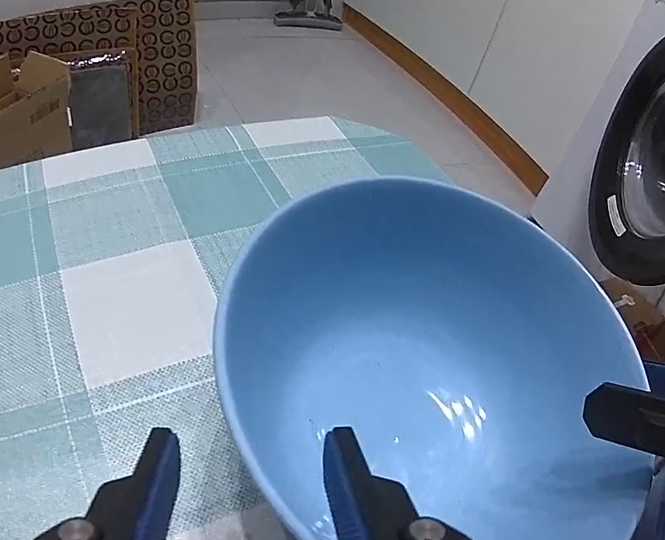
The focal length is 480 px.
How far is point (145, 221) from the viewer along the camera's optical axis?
0.265 metres

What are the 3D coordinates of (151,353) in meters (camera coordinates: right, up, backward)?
(-0.085, -0.039, -0.212)

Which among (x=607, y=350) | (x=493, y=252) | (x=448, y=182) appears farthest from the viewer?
(x=448, y=182)

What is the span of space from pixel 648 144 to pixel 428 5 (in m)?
0.903

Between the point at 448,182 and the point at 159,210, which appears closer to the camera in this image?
the point at 159,210

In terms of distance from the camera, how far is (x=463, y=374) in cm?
22.5

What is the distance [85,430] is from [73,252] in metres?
0.107

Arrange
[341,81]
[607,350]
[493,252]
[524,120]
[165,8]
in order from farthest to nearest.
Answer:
[341,81]
[524,120]
[165,8]
[493,252]
[607,350]

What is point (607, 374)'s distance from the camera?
177 mm

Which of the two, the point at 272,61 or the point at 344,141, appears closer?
the point at 344,141

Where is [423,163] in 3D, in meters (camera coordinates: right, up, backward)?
(0.075, 0.086, -0.375)

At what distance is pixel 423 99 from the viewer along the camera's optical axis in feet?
4.897

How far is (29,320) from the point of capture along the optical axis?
0.666 feet

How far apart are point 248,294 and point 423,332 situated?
108 mm

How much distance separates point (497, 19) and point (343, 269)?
4.286 feet

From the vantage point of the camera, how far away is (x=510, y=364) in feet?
0.706

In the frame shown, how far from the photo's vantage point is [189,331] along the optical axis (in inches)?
8.85

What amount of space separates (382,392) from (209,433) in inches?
3.22

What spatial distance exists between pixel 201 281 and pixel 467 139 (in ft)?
4.244

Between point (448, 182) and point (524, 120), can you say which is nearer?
point (448, 182)

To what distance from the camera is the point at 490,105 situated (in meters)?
1.312

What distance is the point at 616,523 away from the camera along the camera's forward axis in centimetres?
12.4

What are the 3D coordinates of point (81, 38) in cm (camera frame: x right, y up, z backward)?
(-48.5, 49.2, -79.7)
